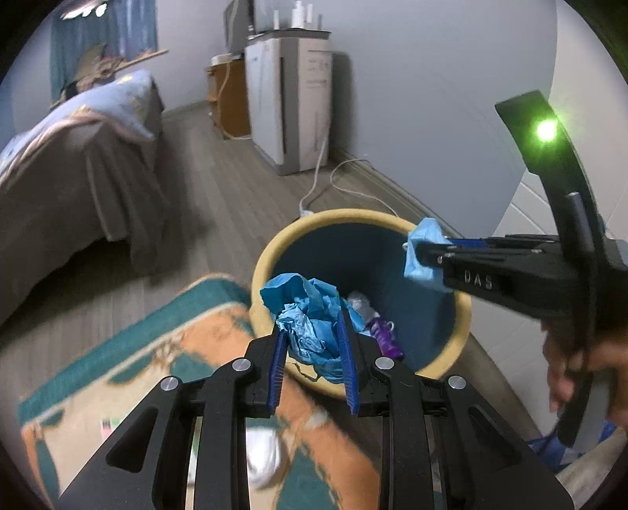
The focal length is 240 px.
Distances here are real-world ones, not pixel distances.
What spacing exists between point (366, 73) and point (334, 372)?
89.8 cm

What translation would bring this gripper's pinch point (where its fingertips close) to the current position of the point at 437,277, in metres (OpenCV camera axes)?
(0.101, -0.019, 0.049)

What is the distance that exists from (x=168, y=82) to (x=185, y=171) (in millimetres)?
2100

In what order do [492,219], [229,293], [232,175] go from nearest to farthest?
1. [229,293]
2. [492,219]
3. [232,175]

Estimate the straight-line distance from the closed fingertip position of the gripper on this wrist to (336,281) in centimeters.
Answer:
28.7

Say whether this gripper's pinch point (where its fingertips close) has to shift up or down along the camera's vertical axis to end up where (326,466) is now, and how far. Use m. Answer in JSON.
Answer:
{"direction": "down", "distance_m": 0.147}

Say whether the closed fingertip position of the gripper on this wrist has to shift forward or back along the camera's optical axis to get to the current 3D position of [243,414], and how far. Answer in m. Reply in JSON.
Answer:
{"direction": "back", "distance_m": 0.068}

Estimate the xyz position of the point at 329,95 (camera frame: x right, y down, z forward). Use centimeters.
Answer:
(5.8, -63.2, 78.2)

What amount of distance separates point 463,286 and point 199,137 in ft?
5.776

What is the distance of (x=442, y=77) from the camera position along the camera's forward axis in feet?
1.417

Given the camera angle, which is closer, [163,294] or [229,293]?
[229,293]

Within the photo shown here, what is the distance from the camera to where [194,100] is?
2.195 metres

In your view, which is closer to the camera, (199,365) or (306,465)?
(306,465)

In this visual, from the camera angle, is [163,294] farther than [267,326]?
Yes

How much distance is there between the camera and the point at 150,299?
21.05 inches

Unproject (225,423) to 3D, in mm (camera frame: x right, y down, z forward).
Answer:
(-23, 42, 49)

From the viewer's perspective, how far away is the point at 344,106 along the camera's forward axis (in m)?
0.830

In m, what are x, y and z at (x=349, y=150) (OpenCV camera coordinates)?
(0.147, -0.451, 0.931)

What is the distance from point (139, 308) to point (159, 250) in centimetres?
21.7

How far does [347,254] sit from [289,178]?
654 mm

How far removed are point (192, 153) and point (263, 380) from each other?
145.5cm

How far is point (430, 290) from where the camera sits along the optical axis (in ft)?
1.046

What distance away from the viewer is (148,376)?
0.198 m

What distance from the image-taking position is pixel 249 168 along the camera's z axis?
1.007 m

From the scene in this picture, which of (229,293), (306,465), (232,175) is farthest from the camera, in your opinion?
(232,175)

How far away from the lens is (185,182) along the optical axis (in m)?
0.942

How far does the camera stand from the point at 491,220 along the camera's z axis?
0.502m
